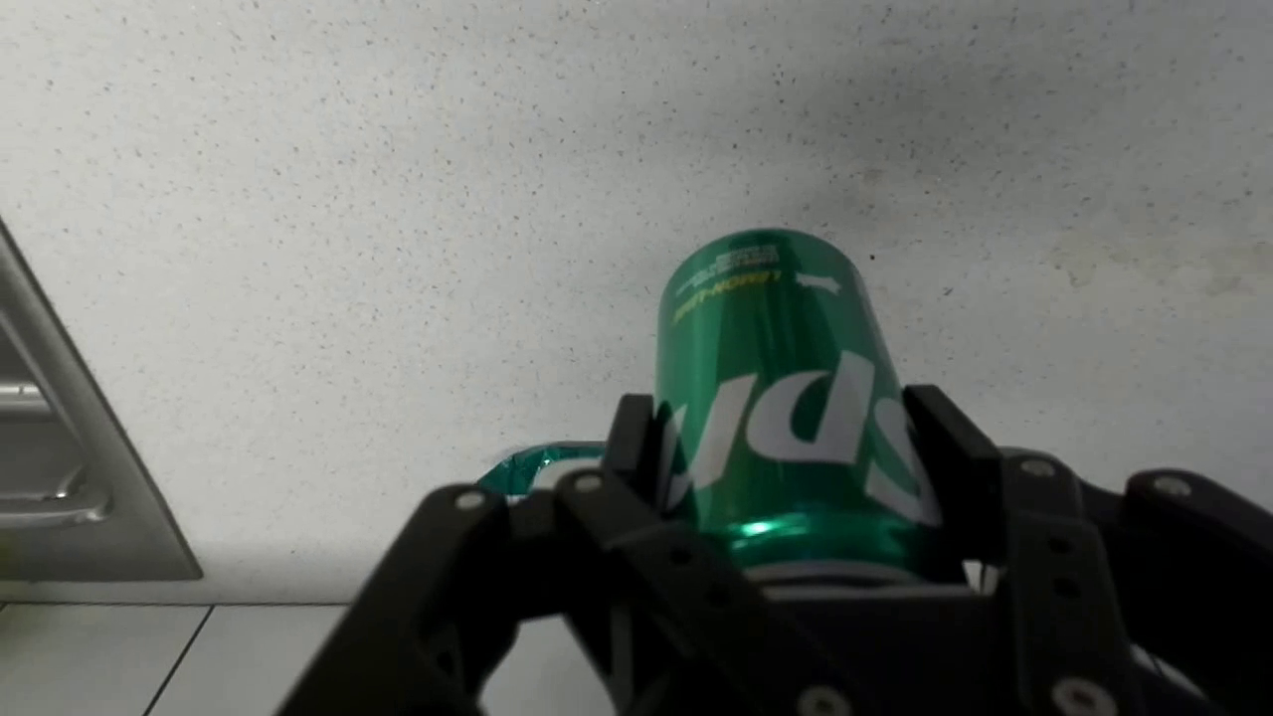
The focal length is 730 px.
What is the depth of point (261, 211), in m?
0.441
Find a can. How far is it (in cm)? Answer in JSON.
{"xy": [793, 475], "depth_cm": 12.3}
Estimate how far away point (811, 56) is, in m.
0.380
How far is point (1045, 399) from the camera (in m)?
0.502
